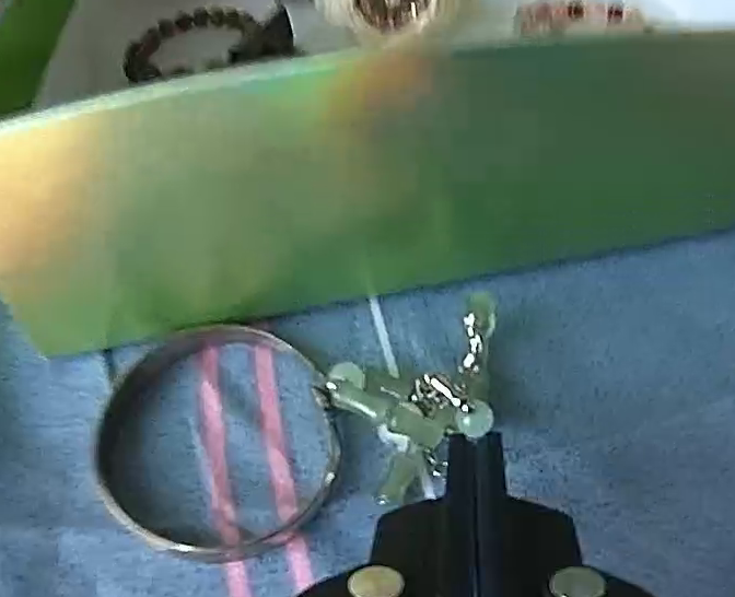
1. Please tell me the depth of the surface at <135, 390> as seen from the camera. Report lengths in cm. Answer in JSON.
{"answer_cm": 16.1}
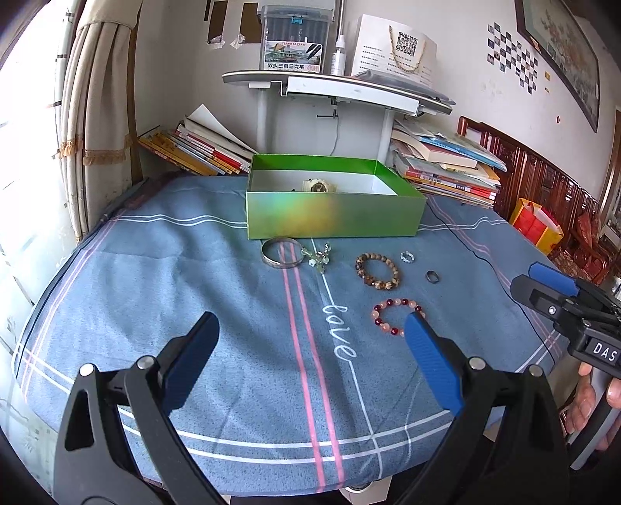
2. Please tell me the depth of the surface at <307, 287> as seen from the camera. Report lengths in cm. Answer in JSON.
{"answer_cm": 26.9}
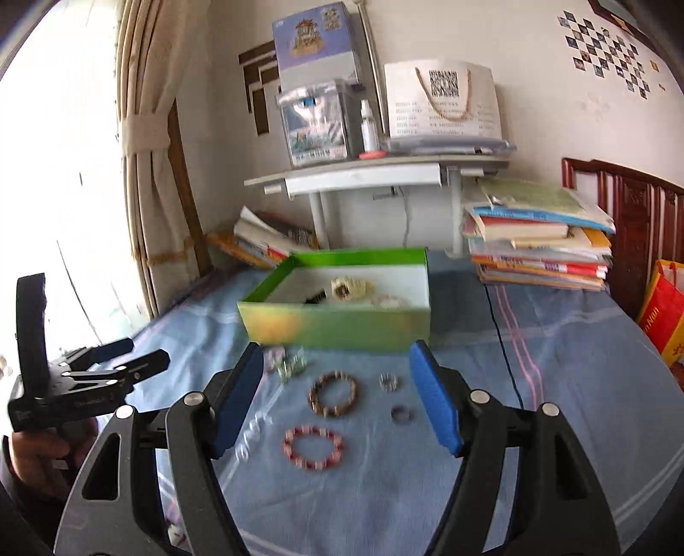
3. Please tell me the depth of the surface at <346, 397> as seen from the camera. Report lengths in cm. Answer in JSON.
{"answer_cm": 28.4}
